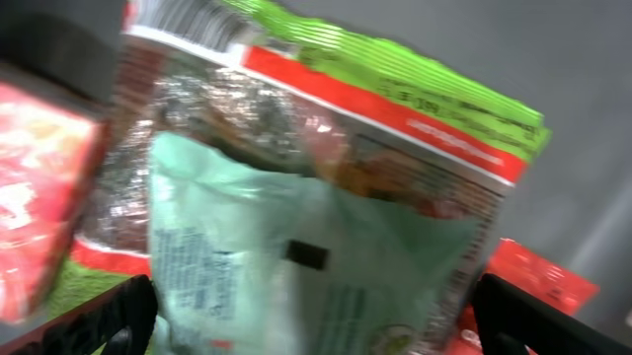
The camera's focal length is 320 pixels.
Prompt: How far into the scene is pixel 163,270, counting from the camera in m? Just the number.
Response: 0.089

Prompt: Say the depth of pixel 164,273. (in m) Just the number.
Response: 0.089

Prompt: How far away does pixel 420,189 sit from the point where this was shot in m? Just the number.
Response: 0.105

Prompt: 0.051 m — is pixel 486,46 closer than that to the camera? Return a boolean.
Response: false

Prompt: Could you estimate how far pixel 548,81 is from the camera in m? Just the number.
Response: 0.117

